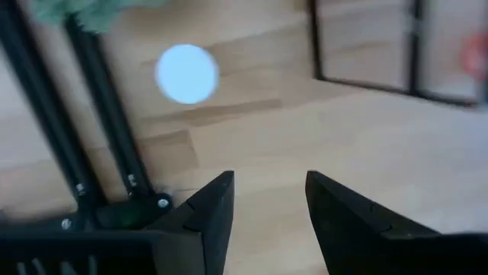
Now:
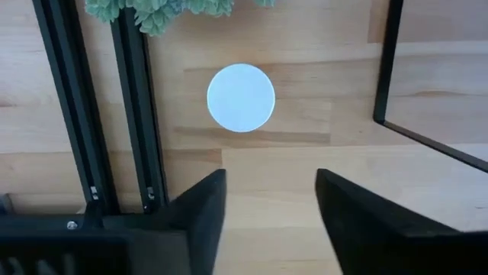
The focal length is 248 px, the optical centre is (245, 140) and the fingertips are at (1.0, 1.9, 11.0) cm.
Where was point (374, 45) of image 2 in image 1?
[301, 12]
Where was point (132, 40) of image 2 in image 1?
[85, 43]
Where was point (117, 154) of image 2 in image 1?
[95, 151]
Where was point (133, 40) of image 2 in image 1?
[86, 44]
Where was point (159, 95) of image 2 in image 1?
[123, 91]
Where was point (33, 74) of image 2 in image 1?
out of view
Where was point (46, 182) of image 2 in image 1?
[34, 191]
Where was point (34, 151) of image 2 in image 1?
[17, 164]
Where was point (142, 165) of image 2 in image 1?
[120, 157]
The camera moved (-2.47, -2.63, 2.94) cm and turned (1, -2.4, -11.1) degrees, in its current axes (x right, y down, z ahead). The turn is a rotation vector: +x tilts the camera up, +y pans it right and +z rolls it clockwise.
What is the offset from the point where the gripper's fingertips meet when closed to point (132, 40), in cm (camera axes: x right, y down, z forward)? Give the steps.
Match in image 1: (85, 43)
Lens distortion: small, but the point shifts too little to triangulate reliably
Depth ~ 19.2 cm
Right of the camera ~ -8.9 cm
Down from the camera ~ -7.8 cm
From the fingertips = (right, down, depth) - fingertips = (-8.9, -7.8, 19.2) - (1.0, 1.9, 11.0) = (-9.9, -9.7, 8.2) cm
If I closed now, would that point be between the fingertips? no
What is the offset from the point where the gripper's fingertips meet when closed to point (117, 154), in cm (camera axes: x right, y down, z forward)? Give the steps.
Match in image 1: (95, 151)
Lens distortion: small
Corrected for the turn = (95, 151) rotated by (-1, 2.4, 11.1) degrees = (109, 128)
Parallax in y = 128 - 154 = -26 px
Pixels from centre = 128 - 140 = -12 px
Depth = (focal length * move down - pixels from centre * move ahead) / parallax = (248 * (-2.63) - (-12) * 2.94) / (-26) = (-652.24 - (-35.28)) / (-26) = -616.96 / (-26) = 23.7 cm
Right of the camera ~ -12.4 cm
Down from the camera ~ 1.4 cm
From the fingertips = (right, down, depth) - fingertips = (-12.4, 1.4, 23.7) - (1.0, 1.9, 11.0) = (-13.4, -0.5, 12.7) cm
If I closed now, would that point be between the fingertips? no
